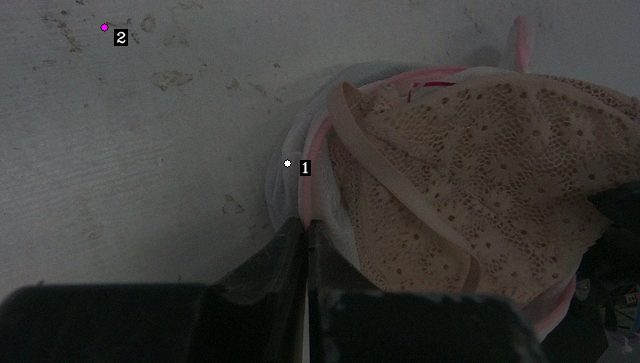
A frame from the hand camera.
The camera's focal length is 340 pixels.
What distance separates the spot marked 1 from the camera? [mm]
150
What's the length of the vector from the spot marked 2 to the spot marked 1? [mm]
127
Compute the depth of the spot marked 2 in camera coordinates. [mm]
179
